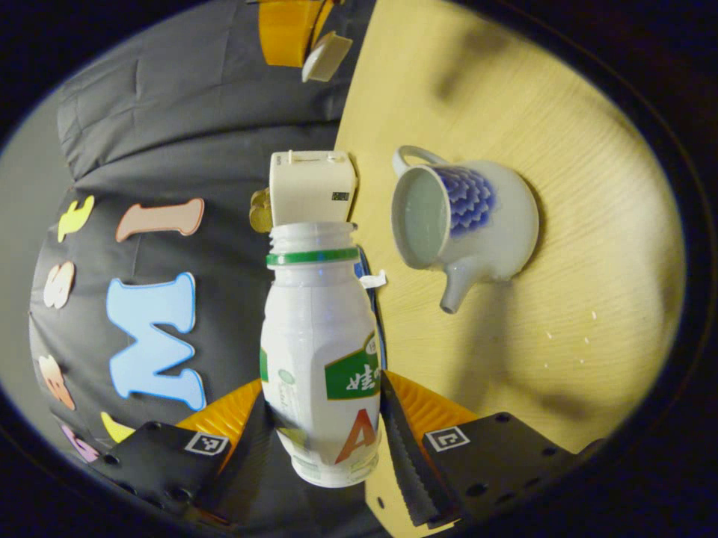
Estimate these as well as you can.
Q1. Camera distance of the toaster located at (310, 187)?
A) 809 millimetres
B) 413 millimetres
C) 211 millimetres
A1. B

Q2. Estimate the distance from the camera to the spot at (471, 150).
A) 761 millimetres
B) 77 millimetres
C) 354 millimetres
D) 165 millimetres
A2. D

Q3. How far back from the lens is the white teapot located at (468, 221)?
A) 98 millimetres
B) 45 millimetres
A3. A

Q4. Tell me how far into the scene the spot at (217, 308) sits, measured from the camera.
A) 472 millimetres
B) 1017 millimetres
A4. A

